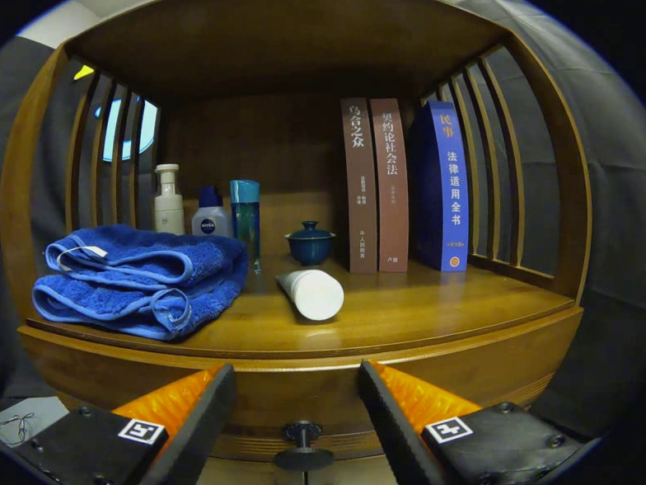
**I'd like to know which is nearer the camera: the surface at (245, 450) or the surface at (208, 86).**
the surface at (245, 450)

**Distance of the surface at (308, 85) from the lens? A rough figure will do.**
~43 centimeters

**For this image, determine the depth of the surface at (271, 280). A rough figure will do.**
~31 centimeters

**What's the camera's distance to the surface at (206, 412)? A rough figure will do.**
~8 centimeters

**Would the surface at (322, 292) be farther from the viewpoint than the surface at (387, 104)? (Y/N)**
N

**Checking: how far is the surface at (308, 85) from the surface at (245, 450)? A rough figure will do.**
~59 centimeters

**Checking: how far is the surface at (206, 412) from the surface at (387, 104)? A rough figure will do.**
~40 centimeters

